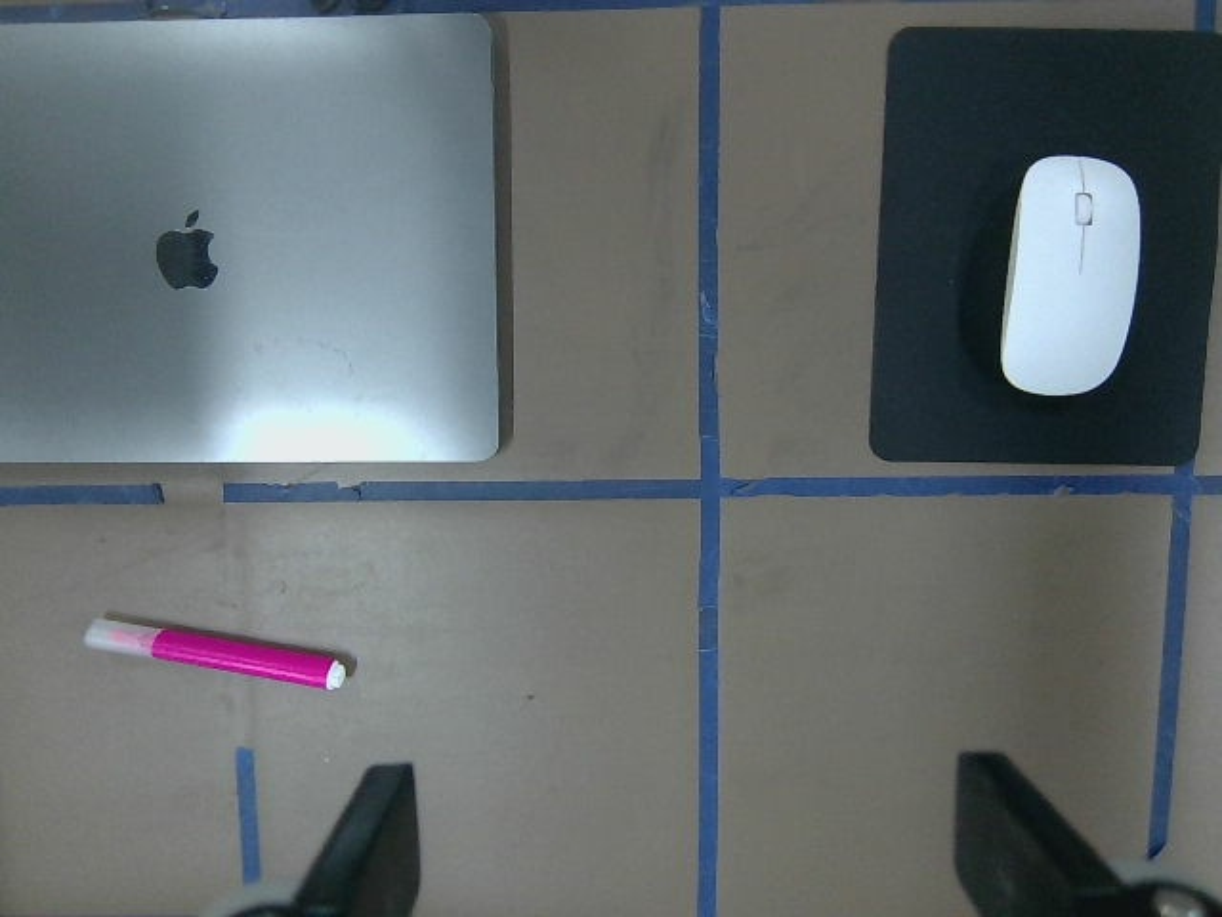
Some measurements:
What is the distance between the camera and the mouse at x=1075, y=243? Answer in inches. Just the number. 16.0
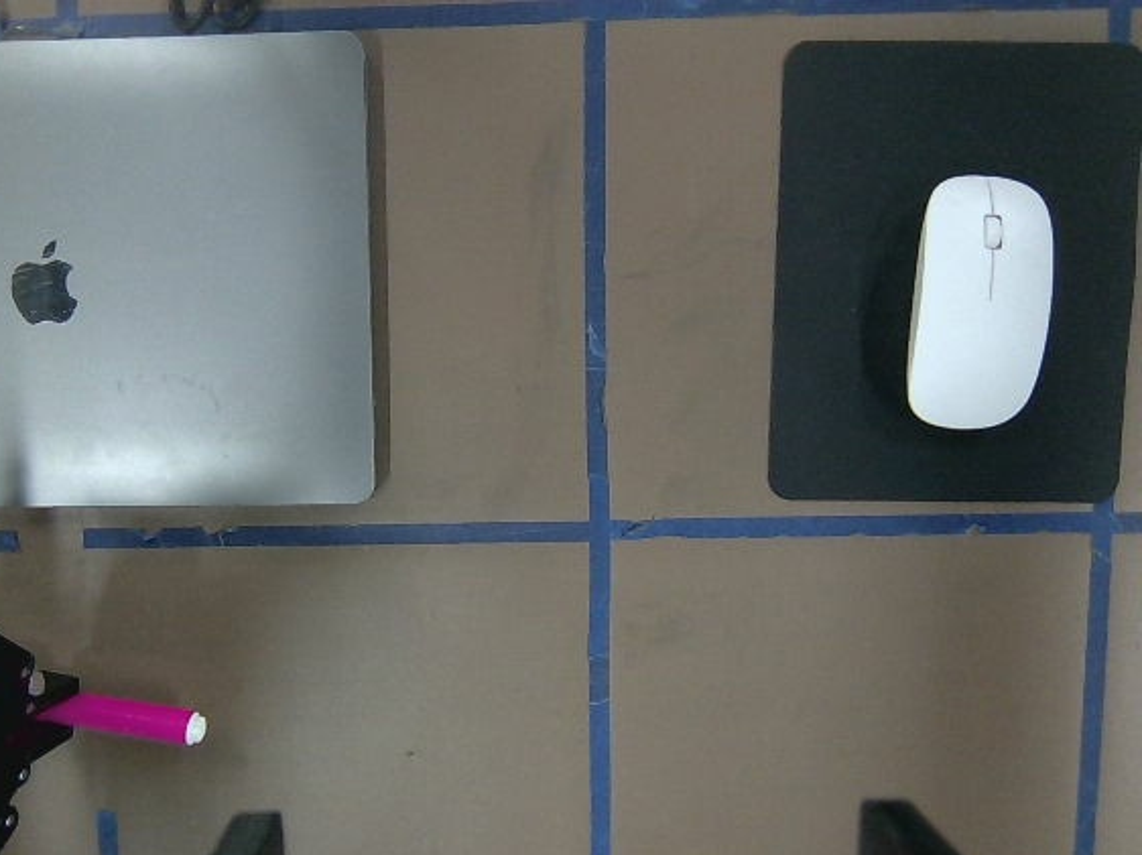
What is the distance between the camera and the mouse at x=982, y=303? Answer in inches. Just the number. 16.1
